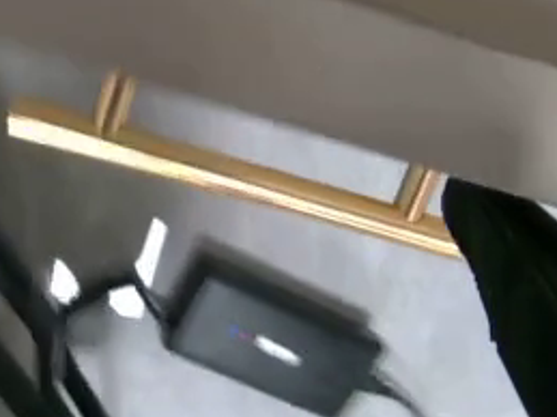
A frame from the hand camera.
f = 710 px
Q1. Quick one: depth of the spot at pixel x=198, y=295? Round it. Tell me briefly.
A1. The spot at pixel x=198, y=295 sits 68 centimetres from the camera.

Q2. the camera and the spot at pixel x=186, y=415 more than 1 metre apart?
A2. Nope

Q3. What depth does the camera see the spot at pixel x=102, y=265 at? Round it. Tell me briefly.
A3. Measured from the camera, the spot at pixel x=102, y=265 is 68 centimetres away.

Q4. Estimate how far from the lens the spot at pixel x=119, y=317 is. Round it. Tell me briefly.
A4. The camera sees the spot at pixel x=119, y=317 at a depth of 71 centimetres.

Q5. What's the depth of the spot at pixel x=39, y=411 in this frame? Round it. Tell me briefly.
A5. From the viewpoint of this photo, the spot at pixel x=39, y=411 is 44 centimetres away.

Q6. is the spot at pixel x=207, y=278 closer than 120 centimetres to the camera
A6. Yep

